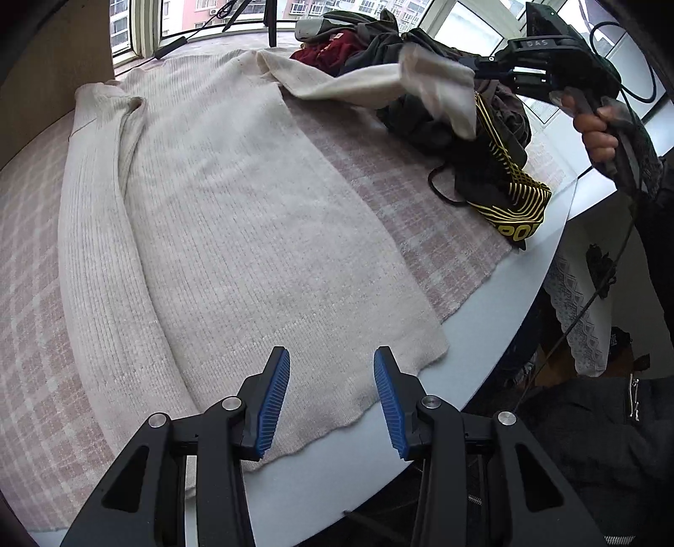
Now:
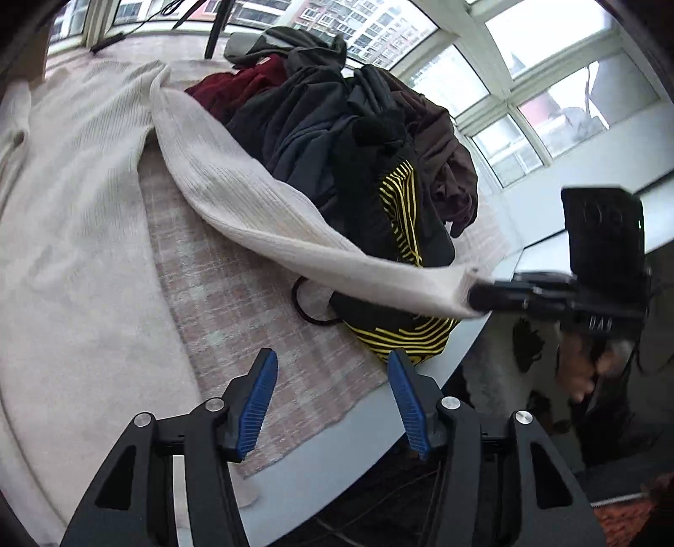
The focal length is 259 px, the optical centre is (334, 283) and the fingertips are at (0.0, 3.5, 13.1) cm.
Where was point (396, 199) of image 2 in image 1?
[478, 110]
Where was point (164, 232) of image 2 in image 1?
[321, 146]
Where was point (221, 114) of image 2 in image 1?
[327, 73]
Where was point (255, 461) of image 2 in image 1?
[441, 310]
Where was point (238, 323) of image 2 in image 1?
[401, 200]
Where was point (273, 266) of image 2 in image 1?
[409, 166]
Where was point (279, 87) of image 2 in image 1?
[367, 50]
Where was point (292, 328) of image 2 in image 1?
[438, 205]
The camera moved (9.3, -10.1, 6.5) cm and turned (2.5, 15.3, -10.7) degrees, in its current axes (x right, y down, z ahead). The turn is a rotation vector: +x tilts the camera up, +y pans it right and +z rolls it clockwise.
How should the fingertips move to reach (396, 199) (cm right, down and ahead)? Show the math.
In image 1: (478, 110)
Lens distortion: too large to triangulate
Estimated depth ≈ 23.1 cm
Right of the camera ≈ 5.8 cm
Down from the camera ≈ -7.9 cm
From the fingertips = (right, down, depth) - fingertips = (5.8, -7.9, 23.1) - (0.0, 3.5, 13.1) = (5.8, -11.4, 10.0) cm
Would the fingertips close on that exact spot? no
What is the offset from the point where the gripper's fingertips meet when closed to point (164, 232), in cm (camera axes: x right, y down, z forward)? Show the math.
In image 1: (321, 146)
Lens distortion: too large to triangulate
Estimated depth ≈ 18.7 cm
Right of the camera ≈ -14.7 cm
Down from the camera ≈ -4.5 cm
From the fingertips = (right, down, depth) - fingertips = (-14.7, -4.5, 18.7) - (0.0, 3.5, 13.1) = (-14.7, -8.0, 5.6) cm
Would the fingertips close on that exact spot? no
